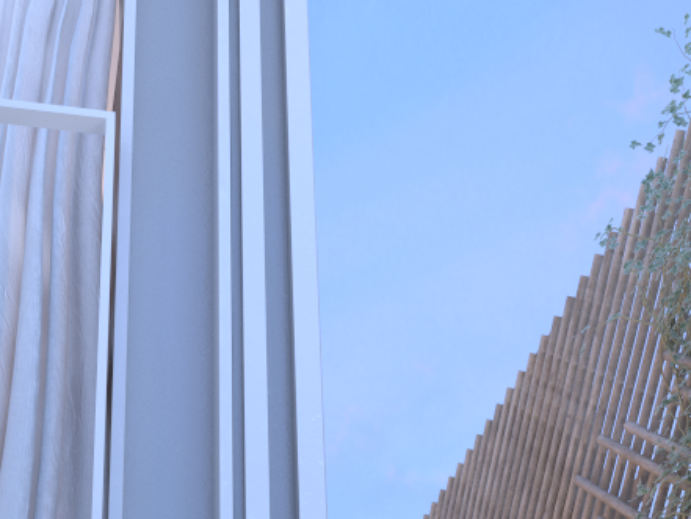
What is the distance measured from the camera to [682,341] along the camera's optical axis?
394 centimetres

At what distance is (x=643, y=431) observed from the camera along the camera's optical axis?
3.97 m

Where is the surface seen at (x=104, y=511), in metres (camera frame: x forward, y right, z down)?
(1.08, -0.20, 0.20)

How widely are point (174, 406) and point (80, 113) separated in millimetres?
234

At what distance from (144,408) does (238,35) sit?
0.36 m

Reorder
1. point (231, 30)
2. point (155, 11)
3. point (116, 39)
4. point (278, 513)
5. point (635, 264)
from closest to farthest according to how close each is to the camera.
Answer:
point (278, 513)
point (231, 30)
point (155, 11)
point (116, 39)
point (635, 264)

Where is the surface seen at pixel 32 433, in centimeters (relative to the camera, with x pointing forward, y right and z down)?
(106, -25, 13)

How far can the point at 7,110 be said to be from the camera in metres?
1.12

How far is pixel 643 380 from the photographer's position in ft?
13.8

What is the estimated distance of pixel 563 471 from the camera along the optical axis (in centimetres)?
461

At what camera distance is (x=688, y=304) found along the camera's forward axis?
153 inches

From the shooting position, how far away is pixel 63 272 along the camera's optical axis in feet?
3.94

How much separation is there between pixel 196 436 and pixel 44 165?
0.32 metres

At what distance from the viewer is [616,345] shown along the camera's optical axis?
443cm

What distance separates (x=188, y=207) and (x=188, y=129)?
0.29 feet

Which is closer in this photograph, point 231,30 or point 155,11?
point 231,30

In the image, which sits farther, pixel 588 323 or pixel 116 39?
pixel 588 323

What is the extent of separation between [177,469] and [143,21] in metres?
0.48

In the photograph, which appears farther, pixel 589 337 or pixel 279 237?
pixel 589 337

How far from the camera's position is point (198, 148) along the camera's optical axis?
4.14 feet

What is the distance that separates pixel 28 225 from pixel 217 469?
0.33m

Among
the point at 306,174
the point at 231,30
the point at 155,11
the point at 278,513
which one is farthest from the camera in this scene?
the point at 155,11

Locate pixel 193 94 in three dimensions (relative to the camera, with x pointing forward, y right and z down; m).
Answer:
(1.30, -0.14, -0.14)
